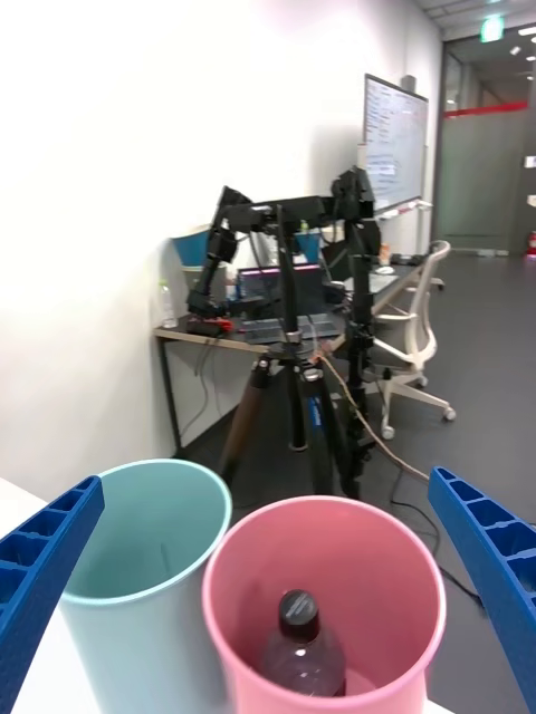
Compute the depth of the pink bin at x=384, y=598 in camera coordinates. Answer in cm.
About 36.5 centimeters.
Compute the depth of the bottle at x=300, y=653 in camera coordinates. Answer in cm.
About 31.9 centimeters.
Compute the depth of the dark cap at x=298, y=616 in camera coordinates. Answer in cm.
About 31.8 centimeters.
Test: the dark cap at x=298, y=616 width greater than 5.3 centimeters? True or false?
False.
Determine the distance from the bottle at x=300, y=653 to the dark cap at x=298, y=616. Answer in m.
About 0.028 meters.
